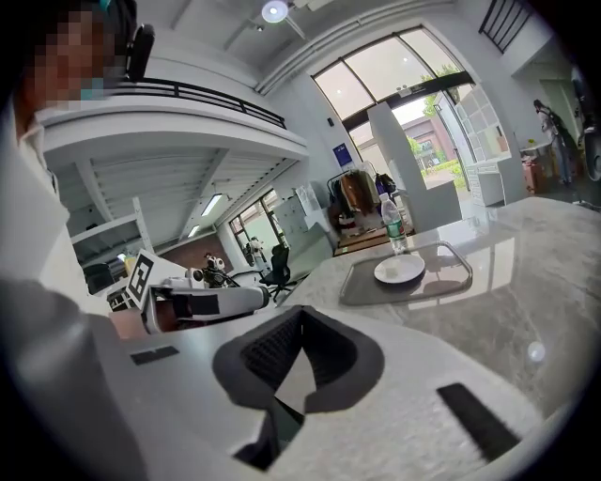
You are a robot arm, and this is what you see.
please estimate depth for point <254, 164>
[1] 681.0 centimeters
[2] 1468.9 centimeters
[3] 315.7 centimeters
3
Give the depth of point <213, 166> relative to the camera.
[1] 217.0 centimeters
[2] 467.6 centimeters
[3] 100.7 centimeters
1
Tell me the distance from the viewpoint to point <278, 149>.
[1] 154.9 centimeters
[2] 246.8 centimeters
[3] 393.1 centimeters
2
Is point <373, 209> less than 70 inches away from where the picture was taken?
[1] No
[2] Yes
1
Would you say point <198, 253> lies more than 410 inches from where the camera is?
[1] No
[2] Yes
1
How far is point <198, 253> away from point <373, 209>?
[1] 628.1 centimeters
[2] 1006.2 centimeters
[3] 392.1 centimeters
1
